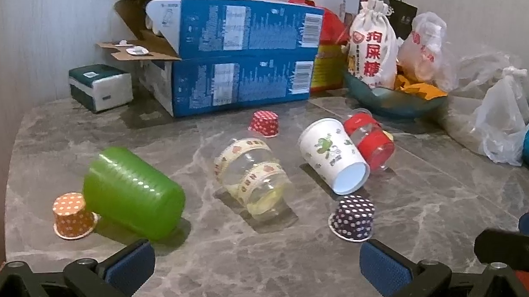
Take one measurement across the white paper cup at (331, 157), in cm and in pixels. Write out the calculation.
True size ≈ 5.5 cm
Edge pixels: (314, 169), (353, 144)
Size in the image = √((353 - 314)² + (169 - 144)²) = 46 px
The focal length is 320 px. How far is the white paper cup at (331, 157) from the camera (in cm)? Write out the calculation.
Depth = focal length × true size / size in the image = 320 × 5.5 / 46 = 38.3 cm
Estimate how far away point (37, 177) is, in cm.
34.4
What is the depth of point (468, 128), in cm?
52.3
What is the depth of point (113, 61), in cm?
62.0
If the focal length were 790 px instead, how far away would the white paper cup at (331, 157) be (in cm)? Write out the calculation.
Depth = focal length × true size / size in the image = 790 × 5.5 / 46 = 94.5 cm
